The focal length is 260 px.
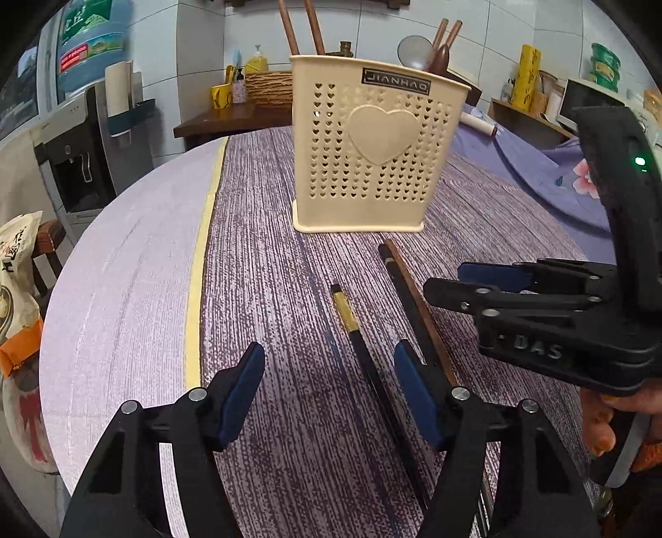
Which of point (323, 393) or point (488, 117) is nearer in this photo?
point (323, 393)

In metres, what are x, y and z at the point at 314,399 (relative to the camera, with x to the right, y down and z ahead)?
(-0.009, 0.068, 0.130)

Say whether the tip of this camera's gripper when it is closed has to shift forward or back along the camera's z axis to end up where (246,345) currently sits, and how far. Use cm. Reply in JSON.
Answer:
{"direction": "forward", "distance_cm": 1.9}

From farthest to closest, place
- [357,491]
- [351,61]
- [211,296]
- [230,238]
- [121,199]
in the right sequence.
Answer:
[121,199] → [230,238] → [211,296] → [351,61] → [357,491]

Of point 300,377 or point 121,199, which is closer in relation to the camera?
point 300,377

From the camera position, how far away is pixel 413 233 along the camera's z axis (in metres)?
0.245

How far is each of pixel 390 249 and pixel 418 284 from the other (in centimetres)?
4.2

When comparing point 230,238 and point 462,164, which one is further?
point 462,164

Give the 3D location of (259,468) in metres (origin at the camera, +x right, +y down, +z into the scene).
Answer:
(-0.036, 0.097, 0.099)

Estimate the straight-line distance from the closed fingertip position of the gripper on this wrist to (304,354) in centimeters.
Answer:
2.8

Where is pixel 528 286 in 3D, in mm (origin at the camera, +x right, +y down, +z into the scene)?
(130, 6, 130)

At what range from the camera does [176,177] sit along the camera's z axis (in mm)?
307

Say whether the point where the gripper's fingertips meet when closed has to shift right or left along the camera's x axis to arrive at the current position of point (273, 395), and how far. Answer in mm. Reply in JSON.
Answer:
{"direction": "left", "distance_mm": 32}

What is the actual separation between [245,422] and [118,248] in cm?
22.7

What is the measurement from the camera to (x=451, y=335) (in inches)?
6.45

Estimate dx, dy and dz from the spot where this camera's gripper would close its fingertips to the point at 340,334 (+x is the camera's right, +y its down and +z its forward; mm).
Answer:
(6, 1, 31)

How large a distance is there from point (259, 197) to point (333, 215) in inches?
3.92

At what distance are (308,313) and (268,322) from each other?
28 millimetres

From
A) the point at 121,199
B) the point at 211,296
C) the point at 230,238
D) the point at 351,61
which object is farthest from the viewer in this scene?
the point at 121,199

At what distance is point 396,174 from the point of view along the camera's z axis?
0.197 metres

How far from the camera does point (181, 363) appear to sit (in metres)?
0.134

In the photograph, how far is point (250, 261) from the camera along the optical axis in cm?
20.1

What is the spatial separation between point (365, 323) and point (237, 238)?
0.447ft

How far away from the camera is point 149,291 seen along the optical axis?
16.8 cm

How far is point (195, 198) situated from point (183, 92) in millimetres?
713

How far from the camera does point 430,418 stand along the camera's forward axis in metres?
0.068

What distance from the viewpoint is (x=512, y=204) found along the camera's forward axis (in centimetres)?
34.0
